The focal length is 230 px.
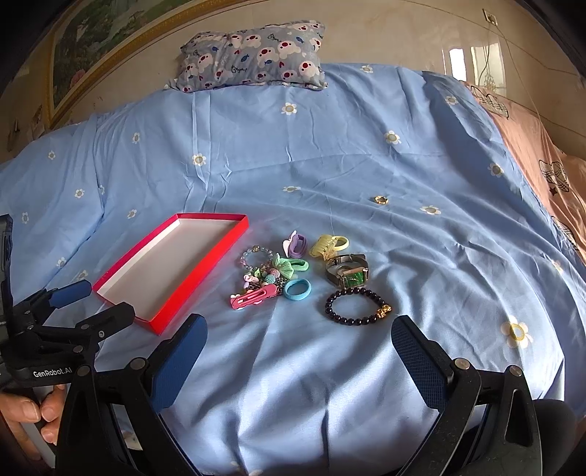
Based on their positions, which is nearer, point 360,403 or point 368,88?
point 360,403

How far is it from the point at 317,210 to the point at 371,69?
59.6 centimetres

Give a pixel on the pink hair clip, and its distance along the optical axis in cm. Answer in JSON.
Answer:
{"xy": [253, 298], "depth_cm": 26.4}

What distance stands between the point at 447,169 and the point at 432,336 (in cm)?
52.0

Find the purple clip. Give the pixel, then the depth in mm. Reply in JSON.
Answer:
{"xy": [296, 243], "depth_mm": 352}

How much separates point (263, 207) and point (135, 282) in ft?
0.996

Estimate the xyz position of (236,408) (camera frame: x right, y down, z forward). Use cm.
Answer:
(-5.2, 13.3, 15.2)

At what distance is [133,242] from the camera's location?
483 millimetres

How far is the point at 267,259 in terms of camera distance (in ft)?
1.137

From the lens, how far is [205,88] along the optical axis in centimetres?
59.6

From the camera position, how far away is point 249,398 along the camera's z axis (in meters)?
0.160

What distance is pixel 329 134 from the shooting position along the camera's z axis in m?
0.590

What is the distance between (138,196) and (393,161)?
849mm

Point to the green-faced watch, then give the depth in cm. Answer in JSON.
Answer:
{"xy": [348, 273], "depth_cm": 26.5}

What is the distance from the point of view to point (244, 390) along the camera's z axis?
0.166 meters

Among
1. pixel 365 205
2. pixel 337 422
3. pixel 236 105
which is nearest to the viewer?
pixel 337 422

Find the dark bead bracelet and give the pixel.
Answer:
[357, 307]

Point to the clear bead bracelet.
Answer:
(256, 256)

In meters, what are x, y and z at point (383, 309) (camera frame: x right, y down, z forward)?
(0.088, 0.061, 0.217)

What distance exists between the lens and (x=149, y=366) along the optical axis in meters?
0.061

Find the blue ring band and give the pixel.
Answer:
[297,289]

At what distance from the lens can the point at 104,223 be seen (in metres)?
0.640
